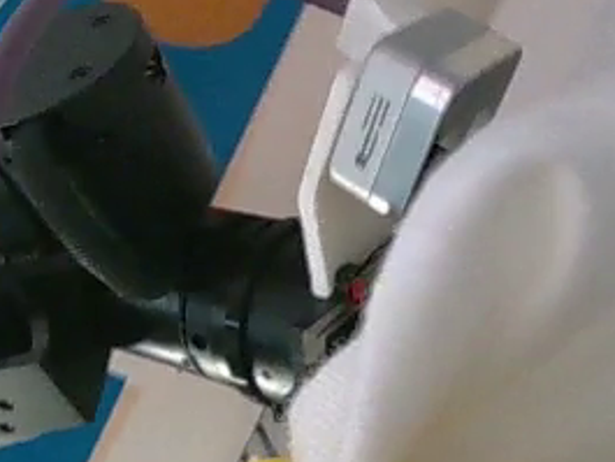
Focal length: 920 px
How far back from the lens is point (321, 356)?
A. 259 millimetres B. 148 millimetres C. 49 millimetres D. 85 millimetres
A.
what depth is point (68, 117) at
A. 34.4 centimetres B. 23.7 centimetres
B.
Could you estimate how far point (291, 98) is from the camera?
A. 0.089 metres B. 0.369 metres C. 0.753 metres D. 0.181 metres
C.
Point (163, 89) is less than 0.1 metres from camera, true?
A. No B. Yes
A.
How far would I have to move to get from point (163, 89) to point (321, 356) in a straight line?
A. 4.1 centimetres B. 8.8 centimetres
B.
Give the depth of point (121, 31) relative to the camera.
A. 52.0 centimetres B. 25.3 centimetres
B.
